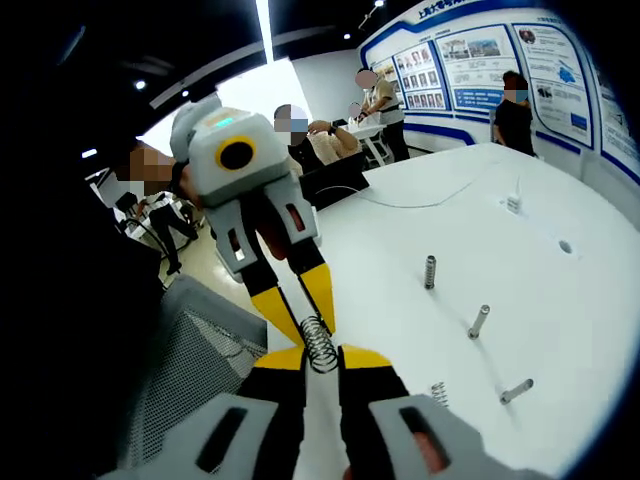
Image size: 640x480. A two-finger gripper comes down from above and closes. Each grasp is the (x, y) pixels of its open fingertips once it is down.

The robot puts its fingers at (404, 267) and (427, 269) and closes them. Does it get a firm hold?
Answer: No

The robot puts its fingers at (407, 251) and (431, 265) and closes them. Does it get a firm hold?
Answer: No

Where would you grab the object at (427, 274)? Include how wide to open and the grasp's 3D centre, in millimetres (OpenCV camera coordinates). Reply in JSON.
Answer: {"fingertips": [[418, 273], [441, 274]], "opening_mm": 36, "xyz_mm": [152, 37, 273]}

